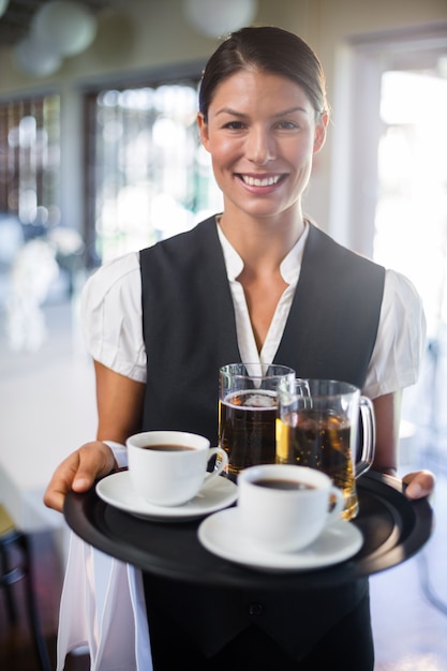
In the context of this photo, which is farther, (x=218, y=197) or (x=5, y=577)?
(x=218, y=197)

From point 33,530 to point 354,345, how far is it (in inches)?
58.4

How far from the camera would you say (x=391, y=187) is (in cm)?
455

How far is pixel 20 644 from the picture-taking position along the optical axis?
8.41 feet

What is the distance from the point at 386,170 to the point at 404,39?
75cm

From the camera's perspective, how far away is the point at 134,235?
25.2 ft

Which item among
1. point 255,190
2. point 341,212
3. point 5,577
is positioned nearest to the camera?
point 255,190

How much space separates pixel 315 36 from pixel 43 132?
5130 millimetres

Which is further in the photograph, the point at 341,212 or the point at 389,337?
the point at 341,212

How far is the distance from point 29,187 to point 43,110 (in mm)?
991

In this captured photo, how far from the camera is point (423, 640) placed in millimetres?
2664

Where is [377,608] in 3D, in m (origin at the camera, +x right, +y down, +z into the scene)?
(0.58, 1.02, 2.88)

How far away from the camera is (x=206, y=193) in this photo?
696 cm

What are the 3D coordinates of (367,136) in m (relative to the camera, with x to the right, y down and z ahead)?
(0.84, -1.16, 4.50)

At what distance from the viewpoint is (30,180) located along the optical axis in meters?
9.19

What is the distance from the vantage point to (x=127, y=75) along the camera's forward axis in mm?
6977

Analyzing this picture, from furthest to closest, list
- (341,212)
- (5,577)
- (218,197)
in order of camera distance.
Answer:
1. (218,197)
2. (341,212)
3. (5,577)

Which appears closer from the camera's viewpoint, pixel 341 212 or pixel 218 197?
pixel 341 212

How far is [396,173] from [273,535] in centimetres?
403

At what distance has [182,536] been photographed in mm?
869

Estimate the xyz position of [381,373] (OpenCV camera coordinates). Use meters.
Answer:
(0.26, 0.06, 1.29)

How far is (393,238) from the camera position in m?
4.61

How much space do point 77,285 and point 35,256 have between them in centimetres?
64
